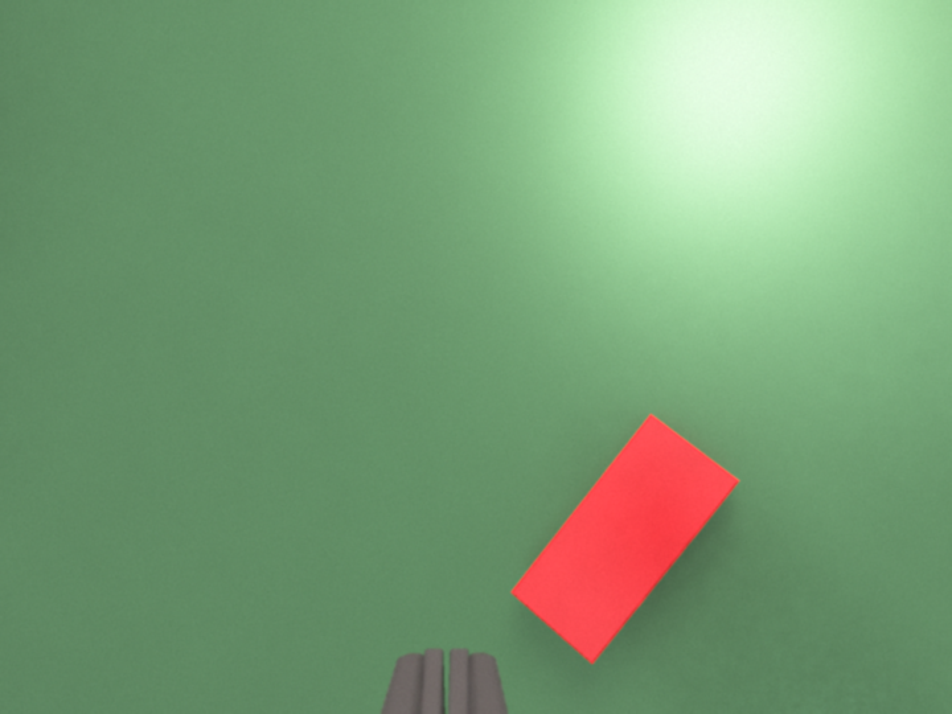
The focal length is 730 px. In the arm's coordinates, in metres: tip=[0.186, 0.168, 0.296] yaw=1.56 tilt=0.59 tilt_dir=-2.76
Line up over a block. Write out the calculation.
Block: at (623, 537)
Going straight down, the gripper lands at: (598, 501)
Error right in the picture ≈ 0.011 m
Error up in the picture ≈ -0.016 m
Picture right, in the arm's axes = (cos(yaw), sin(yaw)) = (cos(1.56), sin(1.56)) = (0.011, 1.000)
Picture up, in the arm's axes = (-sin(yaw), cos(yaw)) = (-1.000, 0.011)
Move = error right × picture right + error up × picture up = 0.011 × (0.011, 1.000) + (-0.016) × (-1.000, 0.011) = (0.016, 0.011) m
Target = tip + move = (0.186, 0.168) + (0.016, 0.011) = (0.202, 0.179) m
Length of the move = √(0.016² + 0.011²) = 0.019 m
Lined up already (within 0.02 m)? 0.019 < 0.02, so yes
